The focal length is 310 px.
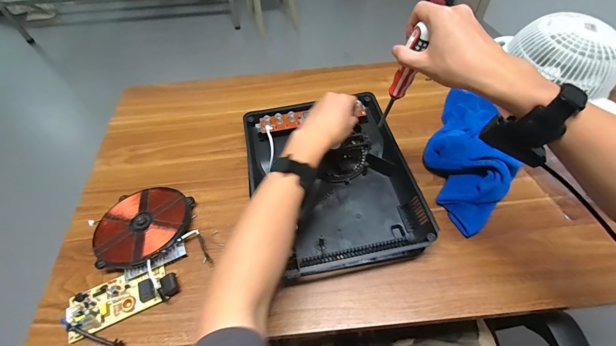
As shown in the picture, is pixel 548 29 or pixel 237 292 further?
pixel 548 29

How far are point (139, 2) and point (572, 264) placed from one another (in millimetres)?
2834

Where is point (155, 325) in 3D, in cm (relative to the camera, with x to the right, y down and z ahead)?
(-22.6, 22.6, 46.0)

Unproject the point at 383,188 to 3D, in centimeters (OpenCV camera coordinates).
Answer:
(13.6, 2.7, 55.6)

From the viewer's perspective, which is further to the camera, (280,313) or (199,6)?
(199,6)

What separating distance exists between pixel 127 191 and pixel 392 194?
509mm

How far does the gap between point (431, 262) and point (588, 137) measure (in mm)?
278

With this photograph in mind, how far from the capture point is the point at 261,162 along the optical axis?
0.61 meters

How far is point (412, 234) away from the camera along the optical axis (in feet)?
1.65

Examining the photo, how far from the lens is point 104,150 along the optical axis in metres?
0.66

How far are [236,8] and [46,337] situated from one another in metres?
2.21

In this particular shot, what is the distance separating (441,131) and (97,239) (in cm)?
66.3

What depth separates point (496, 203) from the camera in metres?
0.53

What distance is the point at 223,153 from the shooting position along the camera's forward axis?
25.30 inches

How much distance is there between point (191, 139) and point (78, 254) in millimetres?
294

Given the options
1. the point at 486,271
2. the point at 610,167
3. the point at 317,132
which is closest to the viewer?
the point at 610,167

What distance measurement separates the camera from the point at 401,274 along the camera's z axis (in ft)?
1.58

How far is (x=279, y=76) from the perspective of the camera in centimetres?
77.7

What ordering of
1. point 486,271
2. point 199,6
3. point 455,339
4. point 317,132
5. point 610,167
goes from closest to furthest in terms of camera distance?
point 610,167, point 317,132, point 486,271, point 455,339, point 199,6

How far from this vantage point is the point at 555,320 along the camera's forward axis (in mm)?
520

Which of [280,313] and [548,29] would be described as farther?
[548,29]

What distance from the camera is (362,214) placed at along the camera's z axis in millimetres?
531

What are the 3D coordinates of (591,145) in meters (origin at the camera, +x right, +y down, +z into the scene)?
(0.263, -0.026, 0.288)
